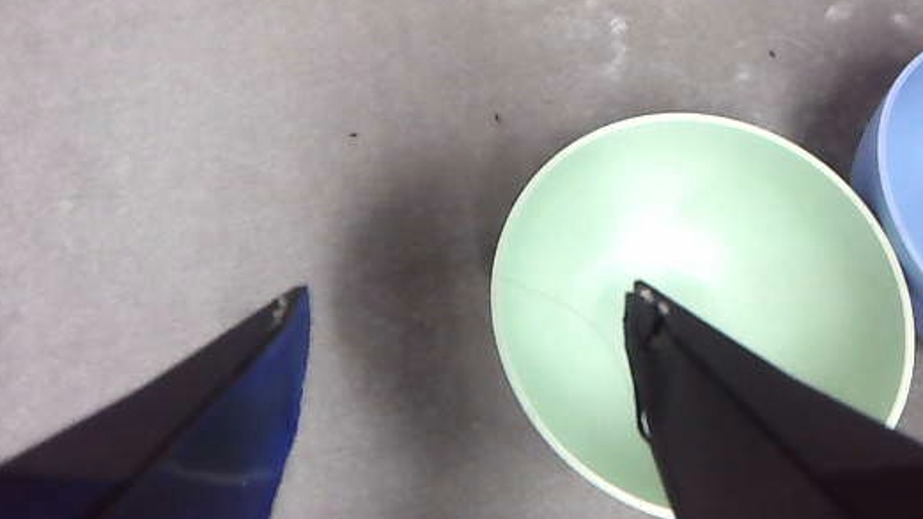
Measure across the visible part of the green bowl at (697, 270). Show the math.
Real size ~ 15.2 cm
Edges: (506, 378), (875, 222)
Size in the image = sqrt((875 - 506)**2 + (378 - 222)**2) = 401 px
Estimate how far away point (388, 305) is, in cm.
37.6
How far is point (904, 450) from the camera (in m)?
0.079
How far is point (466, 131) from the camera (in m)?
0.411
